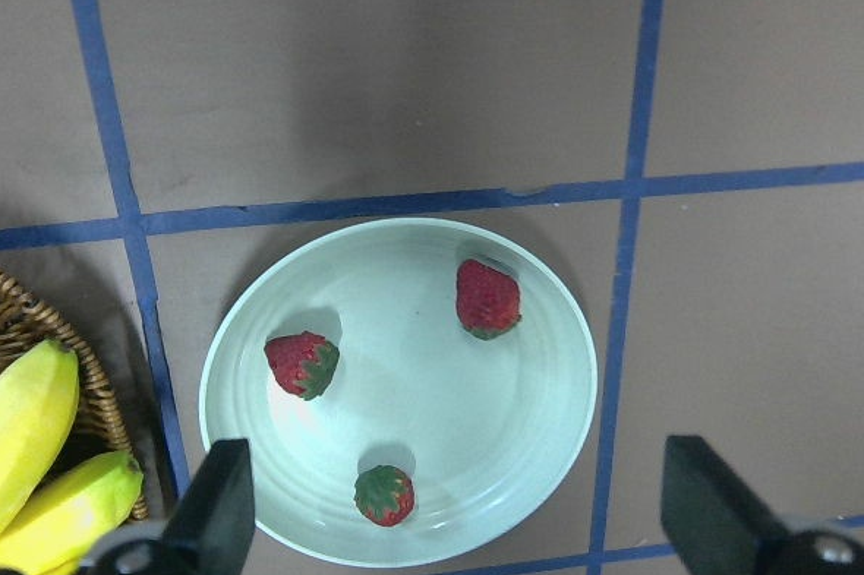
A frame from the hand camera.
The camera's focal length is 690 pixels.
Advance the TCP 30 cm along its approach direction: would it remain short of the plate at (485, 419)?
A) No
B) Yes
A) No
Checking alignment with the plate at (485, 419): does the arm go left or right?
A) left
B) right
B) right
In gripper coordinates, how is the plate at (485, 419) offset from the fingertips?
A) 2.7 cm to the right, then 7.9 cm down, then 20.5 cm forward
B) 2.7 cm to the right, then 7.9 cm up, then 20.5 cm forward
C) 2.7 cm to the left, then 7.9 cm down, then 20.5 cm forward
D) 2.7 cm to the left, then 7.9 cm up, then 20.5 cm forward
A) 2.7 cm to the right, then 7.9 cm down, then 20.5 cm forward
